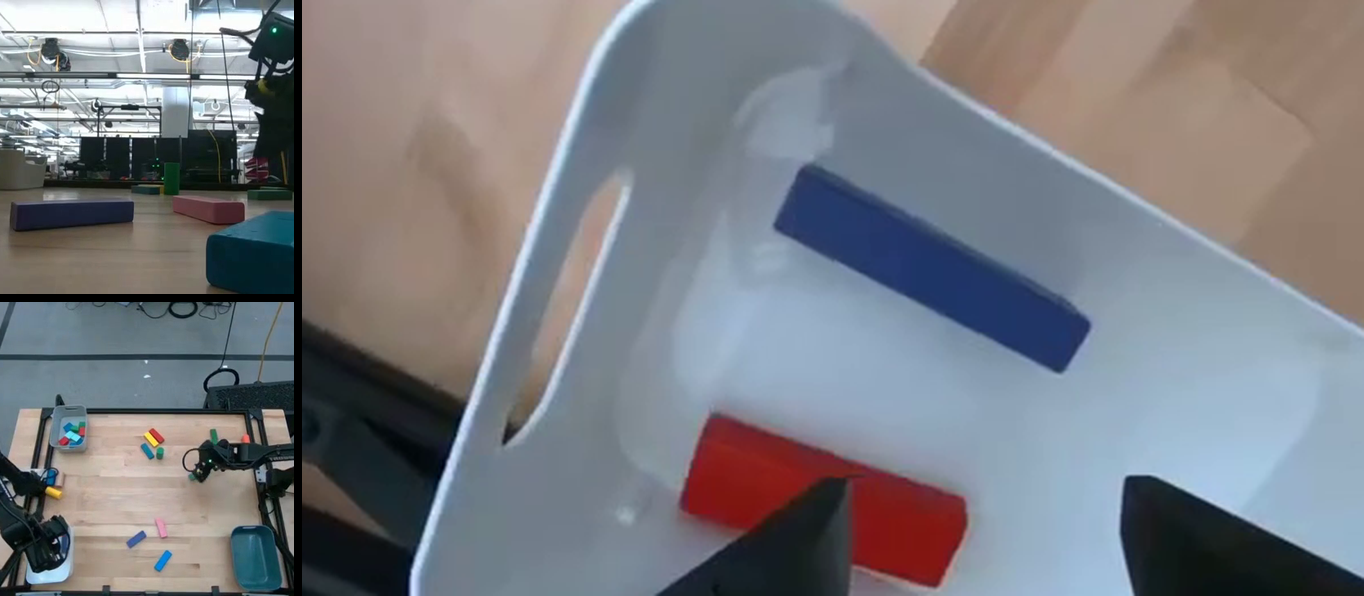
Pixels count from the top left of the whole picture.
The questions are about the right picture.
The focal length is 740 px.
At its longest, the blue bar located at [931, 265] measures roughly 8.3 cm.
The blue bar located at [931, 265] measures 1.8 cm across.
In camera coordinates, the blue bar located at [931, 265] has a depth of 18.4 cm.
